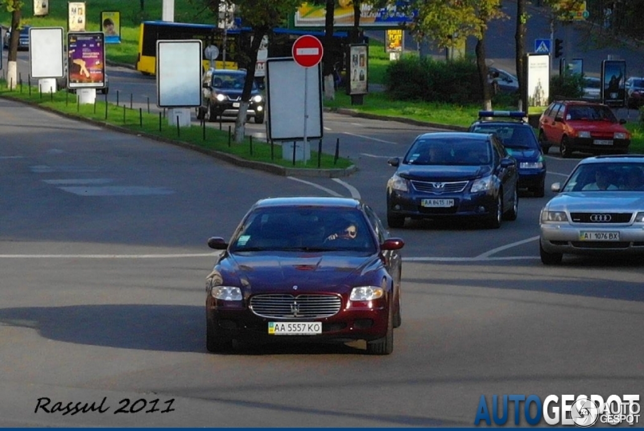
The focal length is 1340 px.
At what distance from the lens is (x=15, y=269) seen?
17.7 m

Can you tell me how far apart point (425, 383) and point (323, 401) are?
1010 millimetres

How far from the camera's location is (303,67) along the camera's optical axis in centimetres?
3566

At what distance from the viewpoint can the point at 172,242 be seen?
67.5 ft

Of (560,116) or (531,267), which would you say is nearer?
(531,267)

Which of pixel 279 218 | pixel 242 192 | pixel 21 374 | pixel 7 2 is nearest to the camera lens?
pixel 21 374

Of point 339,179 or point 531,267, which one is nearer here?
point 531,267

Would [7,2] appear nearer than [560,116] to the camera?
No

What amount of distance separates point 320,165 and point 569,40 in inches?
1531

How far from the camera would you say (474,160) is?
2312cm

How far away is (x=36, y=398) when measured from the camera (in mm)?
9430

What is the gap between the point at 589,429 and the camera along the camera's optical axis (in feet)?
27.7

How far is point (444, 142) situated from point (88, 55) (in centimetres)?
3356

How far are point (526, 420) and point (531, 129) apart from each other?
2250cm

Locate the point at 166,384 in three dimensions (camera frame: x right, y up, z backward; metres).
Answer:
(-1.15, -1.25, -9.91)

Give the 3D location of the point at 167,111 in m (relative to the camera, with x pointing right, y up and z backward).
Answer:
(-5.76, 3.88, -50.03)

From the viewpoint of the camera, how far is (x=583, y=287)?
1554 cm

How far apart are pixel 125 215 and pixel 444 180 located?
6.11 m

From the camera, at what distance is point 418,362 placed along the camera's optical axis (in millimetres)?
10852

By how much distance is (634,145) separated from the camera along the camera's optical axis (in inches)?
1740

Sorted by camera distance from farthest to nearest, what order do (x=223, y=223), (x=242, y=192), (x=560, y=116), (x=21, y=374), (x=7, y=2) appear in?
(x=7, y=2), (x=560, y=116), (x=242, y=192), (x=223, y=223), (x=21, y=374)

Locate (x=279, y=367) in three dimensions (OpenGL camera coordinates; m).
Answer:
(-0.34, -1.21, -10.66)

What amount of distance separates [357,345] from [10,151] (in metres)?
27.9
